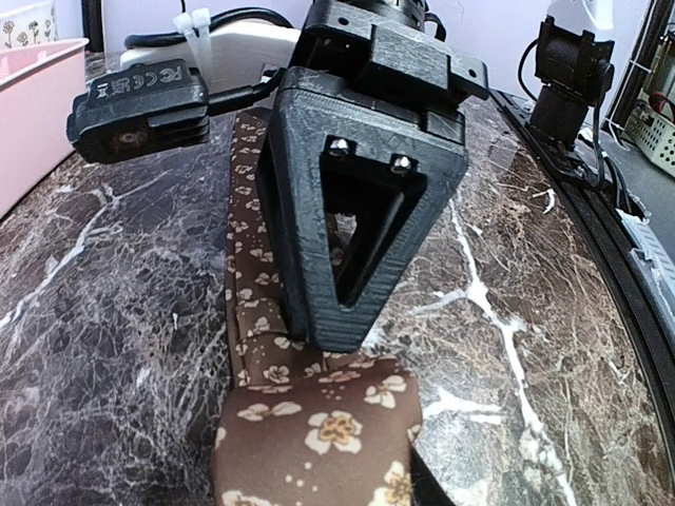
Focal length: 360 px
Depth comparison of the surface at (295,252) and the surface at (409,331): the farther is the surface at (409,331).
Depth comparison of the surface at (557,196) and the surface at (518,62): the farther is the surface at (518,62).
Depth comparison of the surface at (159,158) and the surface at (66,233): the farther is the surface at (159,158).
The depth of the surface at (413,101) is one hundred seven millimetres.
Measured in 3D, the distance from the surface at (409,331) to the surface at (66,233) is one hundred ninety-two millimetres.
The surface at (557,196) lies at a distance from the surface at (413,101) of about two hundred fifty-one millimetres.
